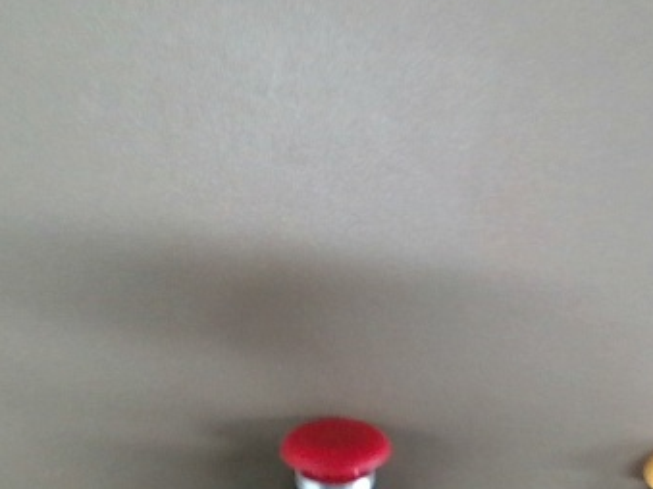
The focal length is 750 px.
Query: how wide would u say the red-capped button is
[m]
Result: The red-capped button is approximately 0.038 metres in width.
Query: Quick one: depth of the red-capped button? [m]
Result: The red-capped button appears at a camera distance of 0.265 metres.
